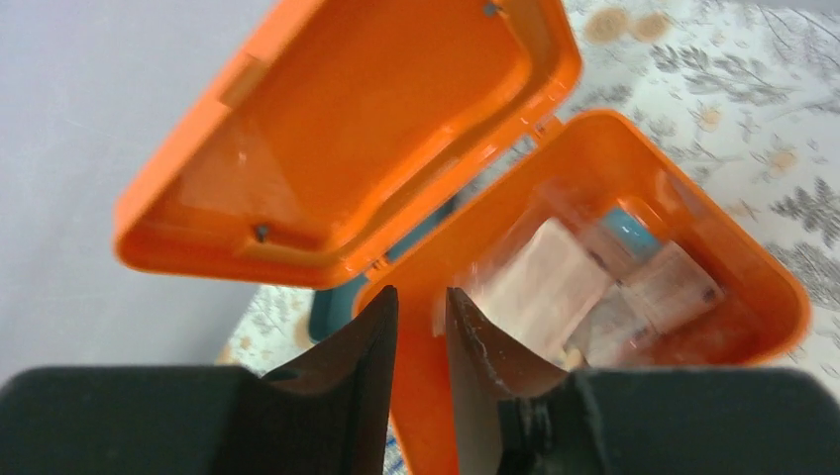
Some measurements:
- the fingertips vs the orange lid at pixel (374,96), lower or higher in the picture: lower
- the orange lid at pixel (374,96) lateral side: left
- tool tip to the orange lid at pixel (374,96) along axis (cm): 10.8
